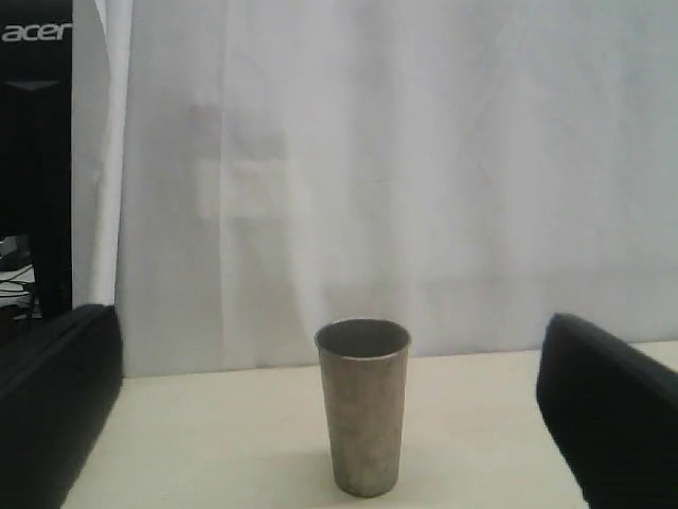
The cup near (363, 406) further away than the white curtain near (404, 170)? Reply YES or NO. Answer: NO.
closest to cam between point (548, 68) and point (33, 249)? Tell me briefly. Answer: Point (548, 68), I think.
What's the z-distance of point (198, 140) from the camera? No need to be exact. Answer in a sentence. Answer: That's 660 mm.
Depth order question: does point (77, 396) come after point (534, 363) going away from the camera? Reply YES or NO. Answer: NO.
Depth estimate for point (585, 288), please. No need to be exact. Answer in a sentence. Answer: I'd say 748 mm.
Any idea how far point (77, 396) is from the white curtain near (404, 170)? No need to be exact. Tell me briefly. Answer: Somewhere around 625 mm.
